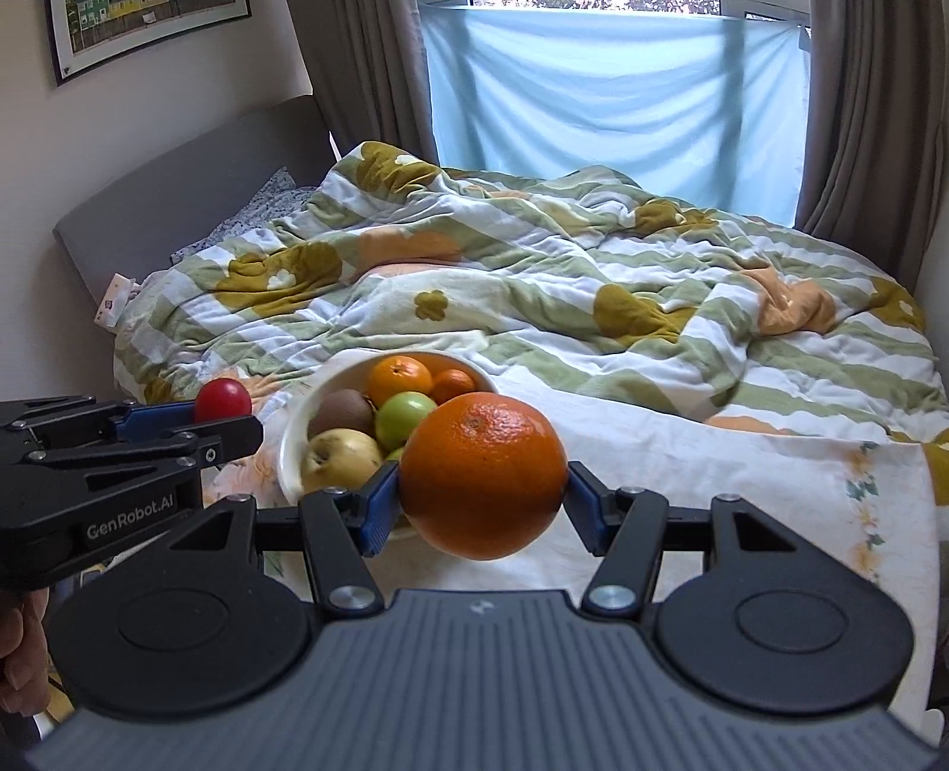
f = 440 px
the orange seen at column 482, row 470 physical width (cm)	5
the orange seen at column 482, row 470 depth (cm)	11
